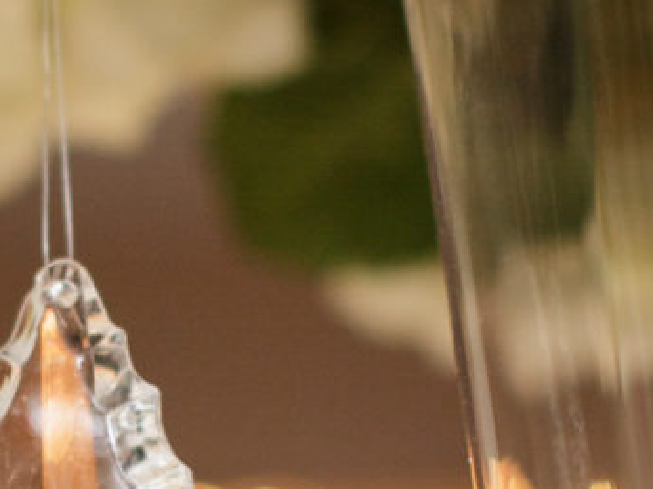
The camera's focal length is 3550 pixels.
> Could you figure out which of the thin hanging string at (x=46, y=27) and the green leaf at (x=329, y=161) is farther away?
the green leaf
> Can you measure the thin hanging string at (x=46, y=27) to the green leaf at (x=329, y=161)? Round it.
8 cm
